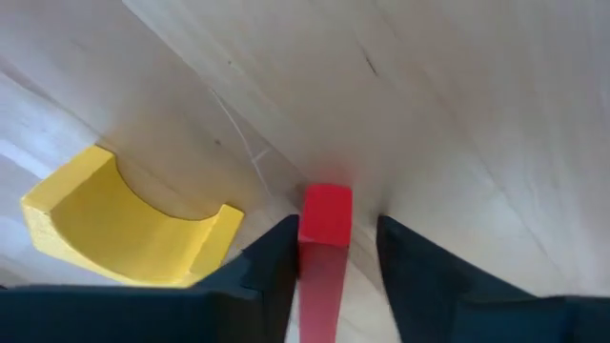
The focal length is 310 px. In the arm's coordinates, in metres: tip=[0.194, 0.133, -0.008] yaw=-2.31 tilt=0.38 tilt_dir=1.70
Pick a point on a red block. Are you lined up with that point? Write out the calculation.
Red block: pixel (325, 227)
Spot straight below the gripper: (336, 227)
Offset right in the picture ≈ -0.001 m
Offset up in the picture ≈ 0.016 m
Picture right, in the arm's axes = (cos(yaw), sin(yaw)) = (cos(-2.31), sin(-2.31)) = (-0.674, -0.739)
Picture up, in the arm's axes = (-sin(yaw), cos(yaw)) = (0.739, -0.674)
Move = offset right × picture right + offset up × picture up = -0.001 × (-0.674, -0.739) + 0.016 × (0.739, -0.674) = (0.012, -0.010) m
New position = tip + move = (0.194, 0.133) + (0.012, -0.010) = (0.206, 0.123) m
Length of the move = √(0.012² + (-0.010)²) = 0.016 m
Lined up (within 0.02 m)? 0.016 < 0.02, so yes
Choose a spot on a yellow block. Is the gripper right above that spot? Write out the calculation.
Yellow block: pixel (98, 229)
Spot straight below the gripper: (336, 227)
Offset right in the picture ≈ -0.075 m
Offset up in the picture ≈ 0.006 m
Picture right, in the arm's axes = (cos(yaw), sin(yaw)) = (cos(-2.31), sin(-2.31)) = (-0.674, -0.739)
Picture up, in the arm's axes = (-sin(yaw), cos(yaw)) = (0.739, -0.674)
Move = offset right × picture right + offset up × picture up = -0.075 × (-0.674, -0.739) + 0.006 × (0.739, -0.674) = (0.055, 0.051) m
New position = tip + move = (0.194, 0.133) + (0.055, 0.051) = (0.249, 0.184) m
Length of the move = √(0.055² + 0.051²) = 0.075 m
Lined up (within 0.02 m)? 0.075 ≥ 0.02, so no
